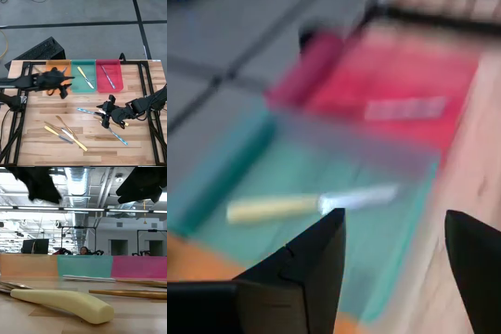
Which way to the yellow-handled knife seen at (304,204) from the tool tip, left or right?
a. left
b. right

a.

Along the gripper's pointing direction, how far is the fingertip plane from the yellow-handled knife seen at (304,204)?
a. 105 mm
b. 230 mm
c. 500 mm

b.

